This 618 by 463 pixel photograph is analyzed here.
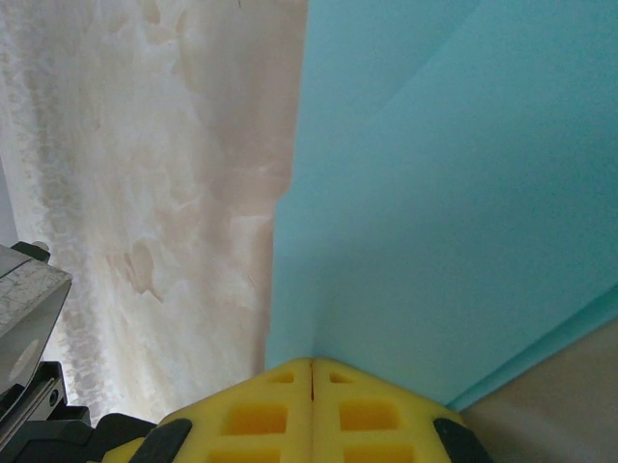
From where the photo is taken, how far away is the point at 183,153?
0.420 feet

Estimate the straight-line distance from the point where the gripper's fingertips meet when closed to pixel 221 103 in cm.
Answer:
7.8

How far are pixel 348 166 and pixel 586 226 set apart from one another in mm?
42

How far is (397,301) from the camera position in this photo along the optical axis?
0.243 ft

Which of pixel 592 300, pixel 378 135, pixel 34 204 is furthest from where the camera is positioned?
pixel 34 204

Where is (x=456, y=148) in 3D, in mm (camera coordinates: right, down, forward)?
(23, -14, 60)

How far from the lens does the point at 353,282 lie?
0.082 metres

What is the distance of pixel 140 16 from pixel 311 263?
0.113 metres

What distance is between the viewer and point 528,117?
2.05 inches

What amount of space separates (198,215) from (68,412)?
99mm

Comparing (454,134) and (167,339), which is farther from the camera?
(167,339)

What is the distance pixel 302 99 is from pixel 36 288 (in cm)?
7.3

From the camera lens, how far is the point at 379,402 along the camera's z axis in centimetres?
7.1

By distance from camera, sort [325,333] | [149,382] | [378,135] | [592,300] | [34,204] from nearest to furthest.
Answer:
[592,300], [378,135], [325,333], [149,382], [34,204]

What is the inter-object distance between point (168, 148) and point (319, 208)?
77 mm

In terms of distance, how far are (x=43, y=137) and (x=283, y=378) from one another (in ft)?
1.024

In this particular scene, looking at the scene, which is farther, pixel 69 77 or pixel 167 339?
pixel 69 77

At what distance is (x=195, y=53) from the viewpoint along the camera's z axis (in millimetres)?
112

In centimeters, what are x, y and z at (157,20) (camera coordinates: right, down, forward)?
(-5.0, -7.2, 12.5)

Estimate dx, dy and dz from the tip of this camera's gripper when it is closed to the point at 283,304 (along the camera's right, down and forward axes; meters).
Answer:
(-0.008, -0.017, 0.009)

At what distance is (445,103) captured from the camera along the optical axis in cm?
6.0

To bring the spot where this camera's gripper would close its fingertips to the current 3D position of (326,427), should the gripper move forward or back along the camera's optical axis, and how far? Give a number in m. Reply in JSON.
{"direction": "back", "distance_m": 0.032}

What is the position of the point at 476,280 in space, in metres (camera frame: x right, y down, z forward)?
(0.027, 0.007, 0.062)

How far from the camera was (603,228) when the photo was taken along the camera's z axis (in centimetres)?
4.8

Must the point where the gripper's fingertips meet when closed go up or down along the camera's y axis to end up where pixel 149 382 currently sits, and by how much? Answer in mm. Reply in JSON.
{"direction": "down", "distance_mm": 45}

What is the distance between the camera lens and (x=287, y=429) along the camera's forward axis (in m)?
0.061

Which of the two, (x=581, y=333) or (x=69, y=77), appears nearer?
(x=581, y=333)
